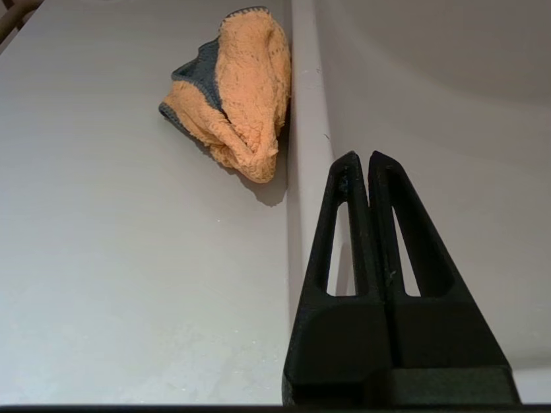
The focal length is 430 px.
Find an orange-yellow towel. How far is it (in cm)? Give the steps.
Position in the image: (233, 92)
Edge pixels: (204, 146), (289, 48)
Apparent size = √((289 − 204)² + (146 − 48)²) = 130 px
Real size ≈ 7.3 cm
Depth = focal length × real size / apparent size = 430 × 7.3 / 130 = 24.1 cm
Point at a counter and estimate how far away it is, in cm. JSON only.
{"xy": [68, 206], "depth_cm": 24.3}
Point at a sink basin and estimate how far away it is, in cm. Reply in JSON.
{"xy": [497, 88], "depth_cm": 38.3}
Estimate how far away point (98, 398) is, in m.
0.18
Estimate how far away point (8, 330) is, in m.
0.19
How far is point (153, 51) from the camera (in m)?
0.35
